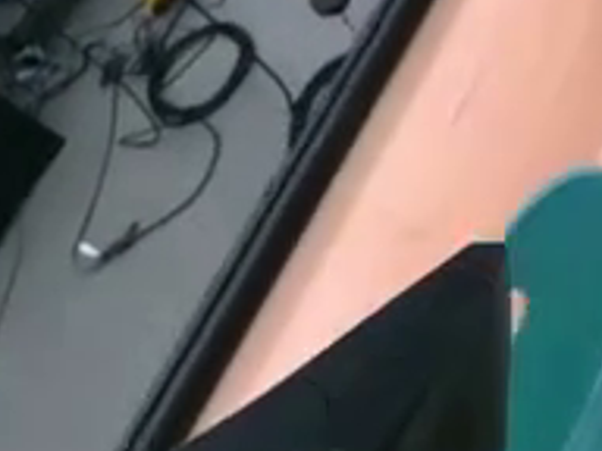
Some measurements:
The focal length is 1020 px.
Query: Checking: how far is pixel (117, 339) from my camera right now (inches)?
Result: about 88.2 in
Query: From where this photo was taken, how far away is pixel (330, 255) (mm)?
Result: about 543 mm
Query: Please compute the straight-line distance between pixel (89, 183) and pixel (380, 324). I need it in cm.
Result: about 259.5 cm
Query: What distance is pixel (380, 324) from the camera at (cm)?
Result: about 8.7 cm
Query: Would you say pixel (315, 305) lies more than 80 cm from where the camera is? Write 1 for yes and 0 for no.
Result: 0
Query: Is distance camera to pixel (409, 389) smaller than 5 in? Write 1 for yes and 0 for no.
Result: 1
